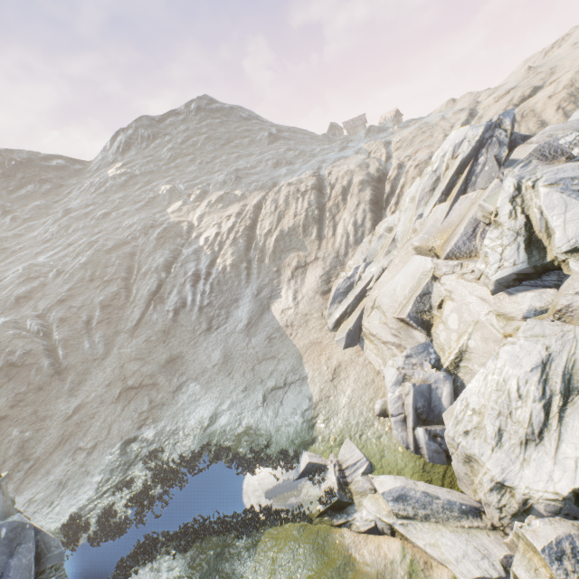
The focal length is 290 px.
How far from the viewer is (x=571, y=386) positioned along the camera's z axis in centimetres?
896

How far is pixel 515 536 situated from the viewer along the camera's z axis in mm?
8031

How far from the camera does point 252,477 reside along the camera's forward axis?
14.8 m

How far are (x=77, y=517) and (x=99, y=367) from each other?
13395 millimetres

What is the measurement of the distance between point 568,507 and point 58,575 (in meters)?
15.8

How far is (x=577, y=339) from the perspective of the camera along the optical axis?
9594 mm

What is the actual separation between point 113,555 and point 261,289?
2105 cm

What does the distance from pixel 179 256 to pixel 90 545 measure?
101ft

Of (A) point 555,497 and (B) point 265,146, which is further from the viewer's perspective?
(B) point 265,146

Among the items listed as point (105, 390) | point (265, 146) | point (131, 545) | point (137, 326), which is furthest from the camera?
point (265, 146)

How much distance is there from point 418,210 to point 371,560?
1949 centimetres

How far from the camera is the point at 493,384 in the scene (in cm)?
1044

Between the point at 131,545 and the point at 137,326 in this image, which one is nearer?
the point at 131,545

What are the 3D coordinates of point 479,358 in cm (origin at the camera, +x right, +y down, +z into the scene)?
(820, 299, 1252)

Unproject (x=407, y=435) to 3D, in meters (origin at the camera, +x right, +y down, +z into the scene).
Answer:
(5.38, 6.66, 13.20)

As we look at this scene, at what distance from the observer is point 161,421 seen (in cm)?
2055

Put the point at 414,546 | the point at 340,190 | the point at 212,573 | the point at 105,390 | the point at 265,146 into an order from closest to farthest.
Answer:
the point at 414,546 → the point at 212,573 → the point at 105,390 → the point at 340,190 → the point at 265,146

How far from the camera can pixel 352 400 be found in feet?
54.2

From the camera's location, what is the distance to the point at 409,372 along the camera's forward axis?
14.6 metres

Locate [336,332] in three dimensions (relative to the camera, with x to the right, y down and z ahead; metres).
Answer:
(3.55, 3.21, 21.66)

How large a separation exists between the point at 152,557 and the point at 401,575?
10335 millimetres

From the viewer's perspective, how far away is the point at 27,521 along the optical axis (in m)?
9.68

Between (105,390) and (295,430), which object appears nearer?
(295,430)
